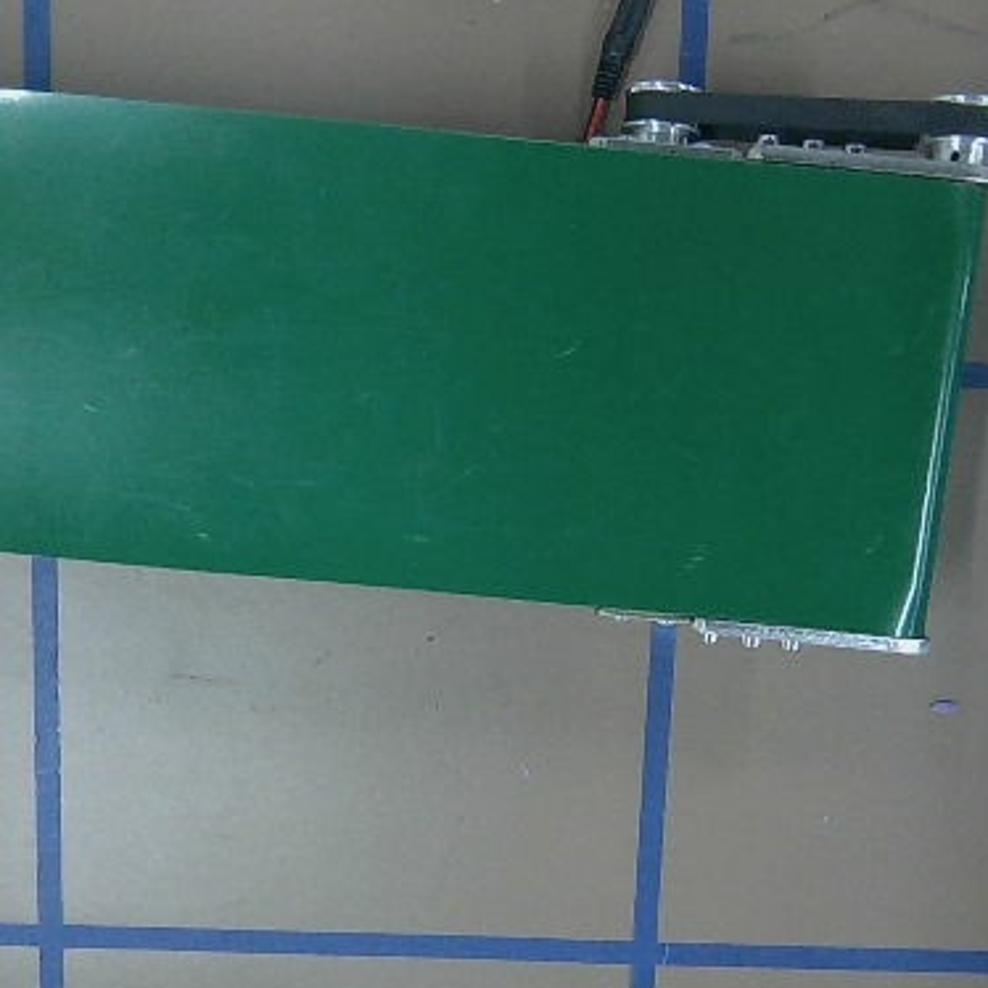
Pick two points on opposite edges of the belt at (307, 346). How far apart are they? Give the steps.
Physical size ≈ 14.8 cm
Endpoints: (289, 576), (326, 123)
Size in the image = √((326 − 289)² + (576 − 123)²) = 455 px
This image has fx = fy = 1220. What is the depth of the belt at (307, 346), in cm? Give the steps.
Depth = focal length × physical size ÷ size in the image = 1220 × 14.8 ÷ 455 = 39.7 cm
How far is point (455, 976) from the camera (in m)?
0.50
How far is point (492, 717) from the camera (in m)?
0.49
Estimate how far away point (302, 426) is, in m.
0.41
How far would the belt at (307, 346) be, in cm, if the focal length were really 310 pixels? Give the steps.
Depth = focal length × physical size ÷ size in the image = 310 × 14.8 ÷ 455 = 10.1 cm
